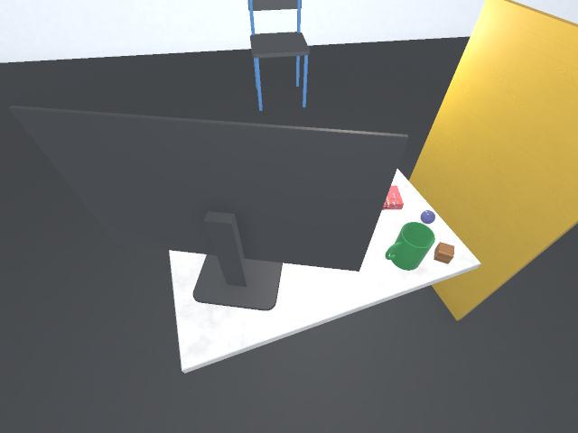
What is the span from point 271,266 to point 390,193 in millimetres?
466

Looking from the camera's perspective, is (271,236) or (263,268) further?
(263,268)

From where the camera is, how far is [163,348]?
4.263ft

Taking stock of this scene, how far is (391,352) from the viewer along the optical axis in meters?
1.289

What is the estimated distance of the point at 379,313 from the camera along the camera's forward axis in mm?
1399

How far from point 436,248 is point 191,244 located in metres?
0.673

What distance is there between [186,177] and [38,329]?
4.613ft

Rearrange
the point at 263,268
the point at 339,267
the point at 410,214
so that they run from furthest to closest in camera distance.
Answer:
the point at 410,214
the point at 263,268
the point at 339,267

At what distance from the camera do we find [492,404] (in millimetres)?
1164

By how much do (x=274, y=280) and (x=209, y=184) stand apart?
36.0 cm

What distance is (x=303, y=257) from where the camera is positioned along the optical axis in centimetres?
67.8

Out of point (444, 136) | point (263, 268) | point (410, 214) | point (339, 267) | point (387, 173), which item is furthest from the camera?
point (444, 136)

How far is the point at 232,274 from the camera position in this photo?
0.732 metres

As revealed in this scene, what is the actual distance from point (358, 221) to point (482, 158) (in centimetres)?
75.1

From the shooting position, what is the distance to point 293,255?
67.8cm

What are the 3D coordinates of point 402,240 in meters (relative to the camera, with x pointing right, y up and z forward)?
(0.292, -0.062, 0.759)

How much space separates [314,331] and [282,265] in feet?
2.197

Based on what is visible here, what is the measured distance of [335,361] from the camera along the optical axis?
49.83 inches

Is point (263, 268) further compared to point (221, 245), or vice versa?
point (263, 268)

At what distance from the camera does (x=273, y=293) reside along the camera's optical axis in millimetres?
764

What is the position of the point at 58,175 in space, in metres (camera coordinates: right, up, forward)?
(-1.583, 0.282, 2.020)

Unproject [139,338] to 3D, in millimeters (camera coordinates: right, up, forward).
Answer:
(-674, -552, 1327)

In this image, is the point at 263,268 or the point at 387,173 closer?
the point at 387,173
